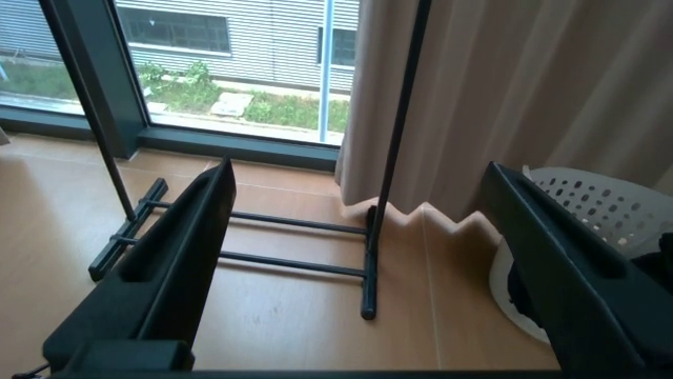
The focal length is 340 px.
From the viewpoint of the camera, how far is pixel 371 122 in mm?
952

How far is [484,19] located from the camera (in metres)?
0.734

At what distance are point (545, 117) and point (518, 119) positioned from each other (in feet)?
0.204

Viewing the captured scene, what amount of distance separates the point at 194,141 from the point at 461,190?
107.5 centimetres

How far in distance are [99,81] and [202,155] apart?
1.457 feet

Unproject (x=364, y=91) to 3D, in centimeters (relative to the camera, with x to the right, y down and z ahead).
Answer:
(7.8, -25.8, 89.6)

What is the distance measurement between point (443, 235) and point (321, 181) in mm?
503

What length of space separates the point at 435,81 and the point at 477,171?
1.015ft

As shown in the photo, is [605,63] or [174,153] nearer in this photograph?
[605,63]

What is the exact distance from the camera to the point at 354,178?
1.093 meters

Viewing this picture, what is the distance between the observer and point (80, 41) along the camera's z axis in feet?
3.497

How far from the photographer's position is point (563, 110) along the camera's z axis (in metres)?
0.828

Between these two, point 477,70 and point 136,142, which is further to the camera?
point 136,142

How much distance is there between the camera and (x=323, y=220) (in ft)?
3.966

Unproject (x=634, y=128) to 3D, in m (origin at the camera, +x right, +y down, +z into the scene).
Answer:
(0.756, -0.151, 0.845)

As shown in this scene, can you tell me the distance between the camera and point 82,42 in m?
1.065

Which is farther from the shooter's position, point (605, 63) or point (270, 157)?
point (270, 157)

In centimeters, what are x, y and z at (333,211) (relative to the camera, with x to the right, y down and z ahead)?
(-0.3, 8.1, 125.3)

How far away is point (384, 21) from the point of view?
2.552ft

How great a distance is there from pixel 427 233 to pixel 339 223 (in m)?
0.309

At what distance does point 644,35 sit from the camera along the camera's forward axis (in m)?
0.692
